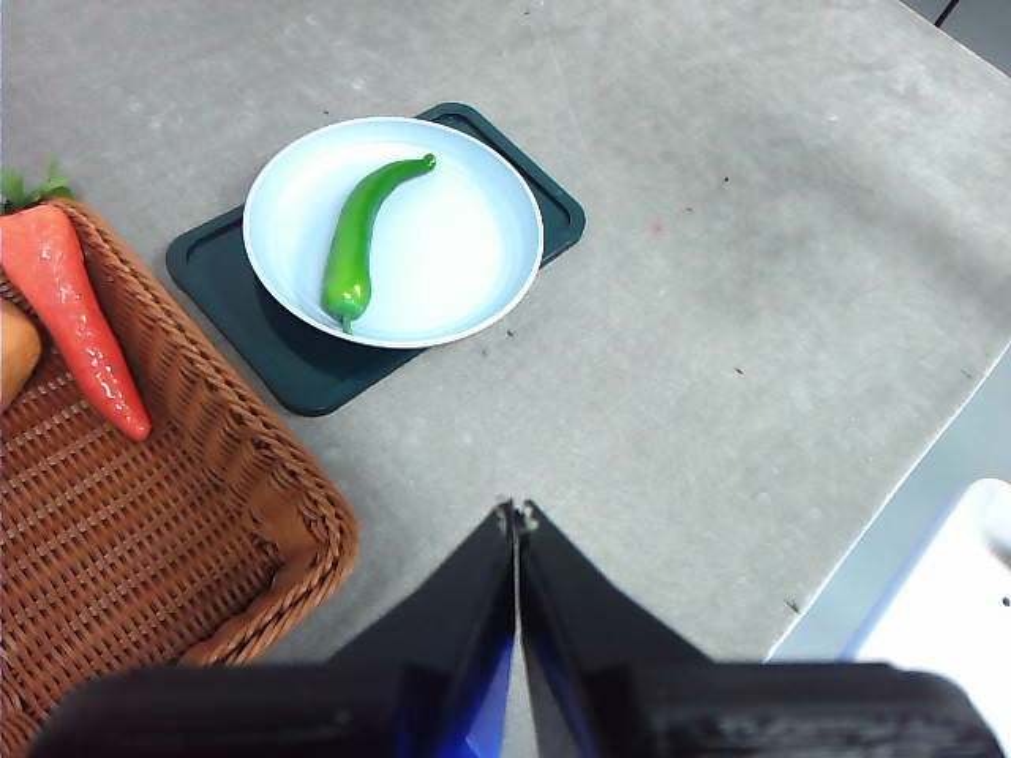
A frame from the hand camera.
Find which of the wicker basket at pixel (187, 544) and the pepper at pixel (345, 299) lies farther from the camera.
pepper
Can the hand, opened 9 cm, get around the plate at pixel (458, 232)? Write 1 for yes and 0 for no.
0
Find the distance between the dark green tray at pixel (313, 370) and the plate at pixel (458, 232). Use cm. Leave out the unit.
15.3
